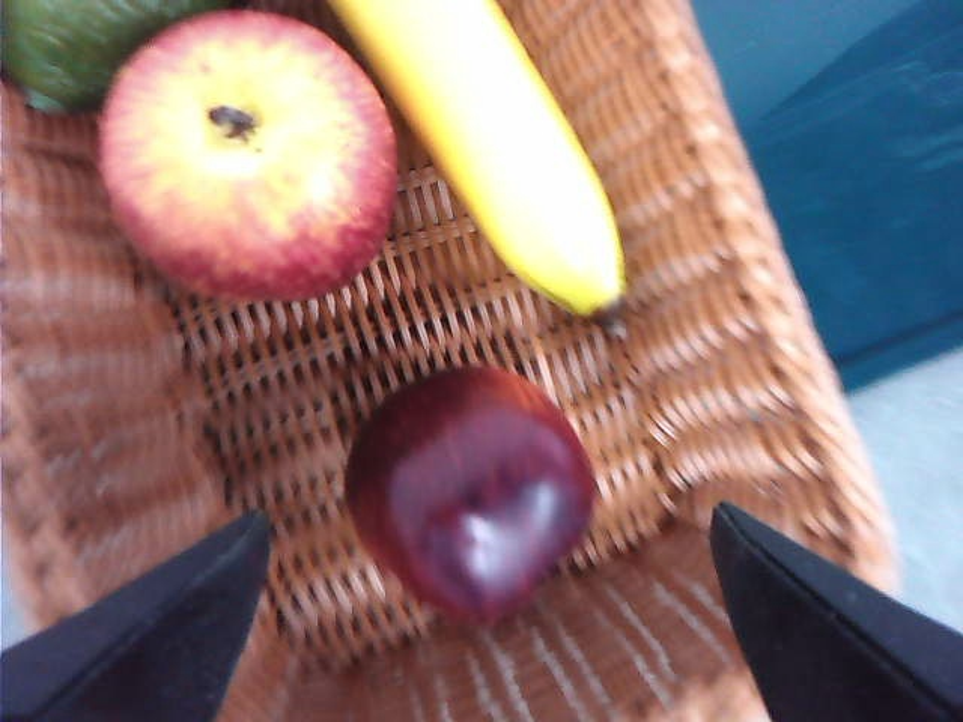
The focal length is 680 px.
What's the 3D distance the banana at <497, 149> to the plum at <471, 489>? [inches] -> 3.6 in.
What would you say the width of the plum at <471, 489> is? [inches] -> 2.4 in.
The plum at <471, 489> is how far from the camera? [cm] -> 15.3 cm.
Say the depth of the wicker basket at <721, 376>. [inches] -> 7.6 in.
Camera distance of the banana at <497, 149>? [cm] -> 18.4 cm.
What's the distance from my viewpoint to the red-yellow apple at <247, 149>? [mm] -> 149 mm.
